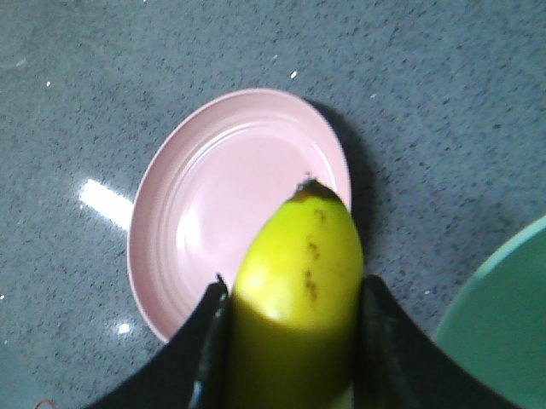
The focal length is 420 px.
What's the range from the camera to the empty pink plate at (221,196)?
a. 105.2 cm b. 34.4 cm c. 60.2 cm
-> b. 34.4 cm
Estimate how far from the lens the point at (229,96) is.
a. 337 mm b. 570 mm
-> a. 337 mm
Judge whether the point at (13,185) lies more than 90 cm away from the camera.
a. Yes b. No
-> b. No
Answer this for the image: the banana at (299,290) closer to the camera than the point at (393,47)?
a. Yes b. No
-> a. Yes
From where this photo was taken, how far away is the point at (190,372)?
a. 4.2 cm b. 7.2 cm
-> b. 7.2 cm
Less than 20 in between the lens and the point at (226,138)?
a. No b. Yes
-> b. Yes
